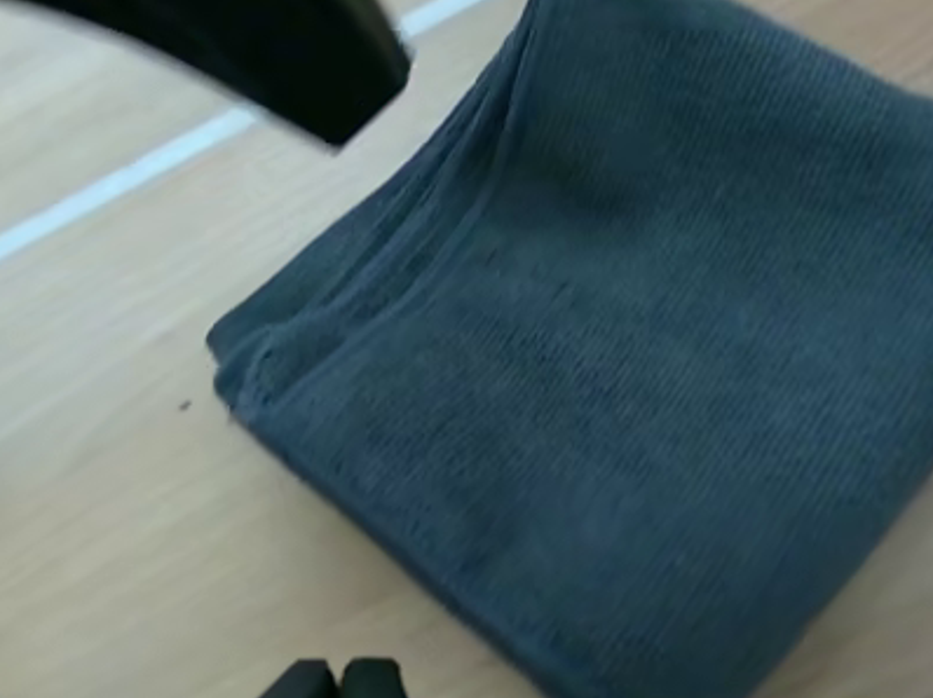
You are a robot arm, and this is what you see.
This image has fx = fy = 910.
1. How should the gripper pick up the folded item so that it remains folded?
It should grasp all of the layers together and lift gently.
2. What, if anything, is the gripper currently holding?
Nothing visible
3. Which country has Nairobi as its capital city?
Kenya
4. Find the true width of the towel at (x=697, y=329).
170 mm.
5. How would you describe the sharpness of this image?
Somewhat soft and blurry
